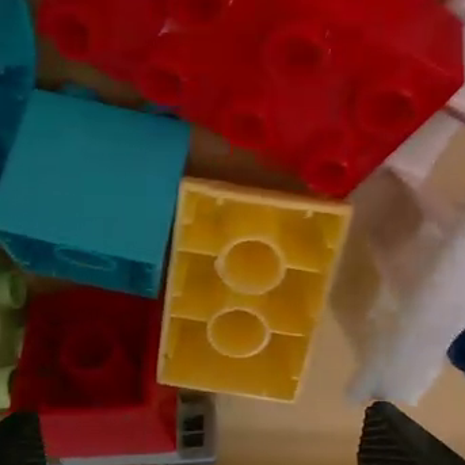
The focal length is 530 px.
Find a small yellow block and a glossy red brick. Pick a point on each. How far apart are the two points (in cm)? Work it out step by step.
Small yellow block: pixel (254, 251), depth ≈ 10.5 cm
Glossy red brick: pixel (86, 374), depth ≈ 11.6 cm
Gap in the image plane ≈ 4.5 cm
Depth gap = 11.6 − 10.5 = 1.1 cm
Straight-line distance = √(gap in the image plane² + depth gap²) = √(4.5² + 1.1²) = 4.6 cm
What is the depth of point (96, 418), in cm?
11.4
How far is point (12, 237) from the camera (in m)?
0.099
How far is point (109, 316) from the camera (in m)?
0.126
